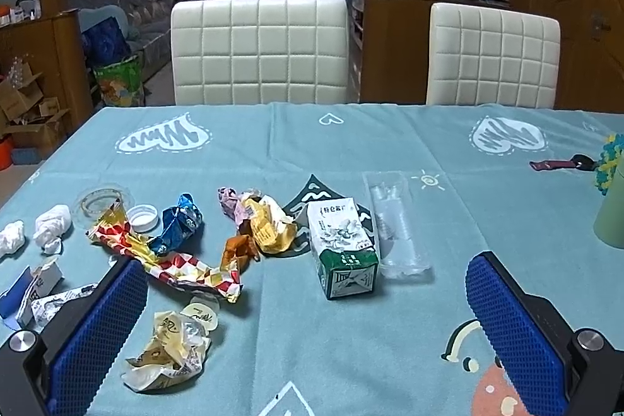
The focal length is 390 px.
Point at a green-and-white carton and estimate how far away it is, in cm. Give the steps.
Location: (344, 250)
Endpoints: (313, 253), (370, 240)
Span in pixels = sqrt((370 - 313)^2 + (253 - 240)^2) = 58 px
True span: about 5.5 cm
Distance from the camera = focal length * true span / span in pixels = 390 * 5.5 / 58 = 37.0 cm
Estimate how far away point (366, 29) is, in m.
2.023
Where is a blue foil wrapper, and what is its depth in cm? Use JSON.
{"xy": [182, 219], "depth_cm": 37.7}
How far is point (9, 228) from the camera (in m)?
0.359
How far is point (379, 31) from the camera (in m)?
1.993
